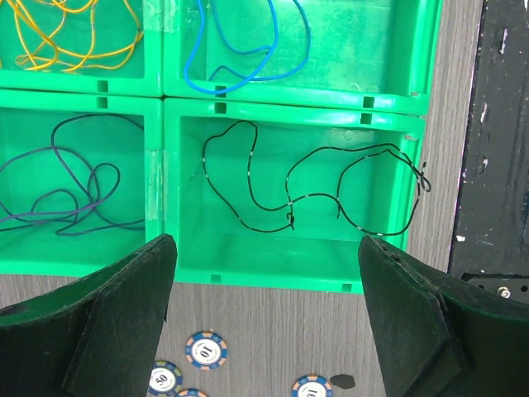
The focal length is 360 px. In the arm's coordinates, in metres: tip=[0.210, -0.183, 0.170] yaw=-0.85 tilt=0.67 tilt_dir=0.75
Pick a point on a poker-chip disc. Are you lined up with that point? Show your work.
Poker-chip disc: pixel (207, 349)
Going straight down, the gripper lands at: (278, 183)
Error right in the image: about -0.066 m
Error up in the image: about -0.160 m
Image right, in the arm's axes = (cos(yaw), sin(yaw)) = (cos(-0.85), sin(-0.85)) = (0.660, -0.751)
Image up, in the arm's axes = (-sin(yaw), cos(yaw)) = (0.751, 0.660)
Move = error right * image right + error up * image up = -0.066 * (0.660, -0.751) + (-0.160) * (0.751, 0.660) = (-0.164, -0.056) m
Target = tip + move = (0.210, -0.183) + (-0.164, -0.056) = (0.046, -0.239) m
Length of the move = sqrt((-0.164)^2 + (-0.056)^2) = 0.173 m
Lined up (within 0.02 m)? 0.173 >= 0.02, so no
